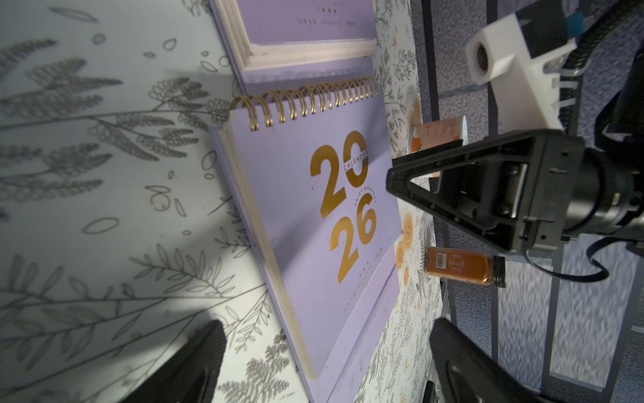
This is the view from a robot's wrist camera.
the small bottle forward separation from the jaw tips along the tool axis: 200 millimeters
